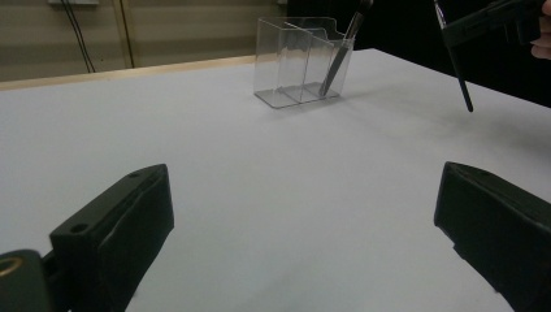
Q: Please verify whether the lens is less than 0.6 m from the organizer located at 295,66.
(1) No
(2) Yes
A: 2
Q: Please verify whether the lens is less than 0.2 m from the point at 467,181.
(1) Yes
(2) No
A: 1
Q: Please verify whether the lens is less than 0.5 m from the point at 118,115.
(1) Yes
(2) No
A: 1
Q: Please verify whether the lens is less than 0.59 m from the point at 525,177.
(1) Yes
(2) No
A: 1
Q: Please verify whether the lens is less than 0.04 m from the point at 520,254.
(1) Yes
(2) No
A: 2
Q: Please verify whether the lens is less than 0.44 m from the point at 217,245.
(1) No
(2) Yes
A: 2
